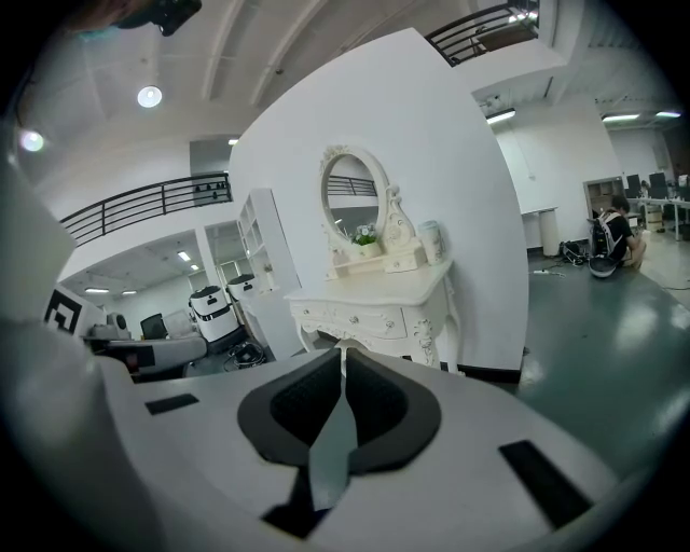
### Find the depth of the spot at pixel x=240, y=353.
Its depth is about 171.7 cm.

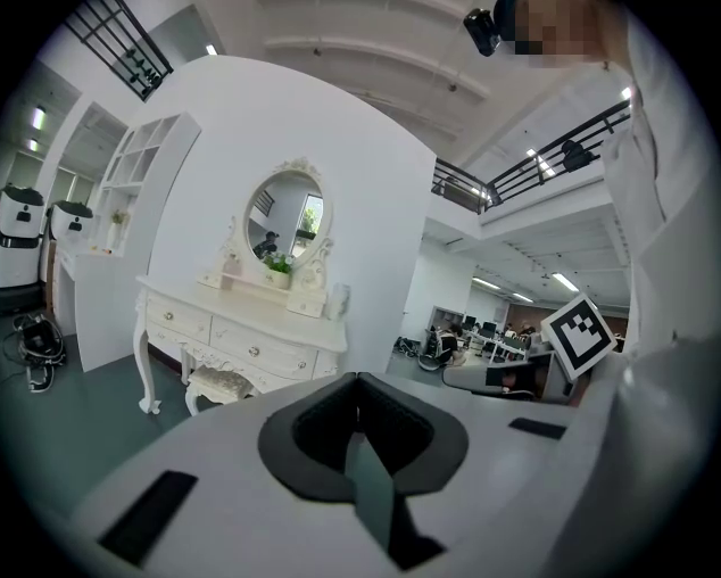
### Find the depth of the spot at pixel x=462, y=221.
Its depth is about 262.8 cm.

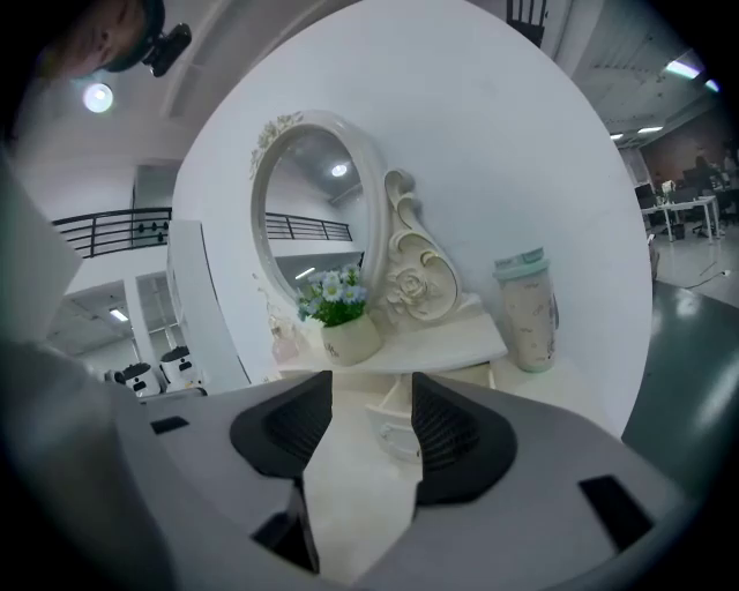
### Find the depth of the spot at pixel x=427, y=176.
Its depth is about 30.1 cm.

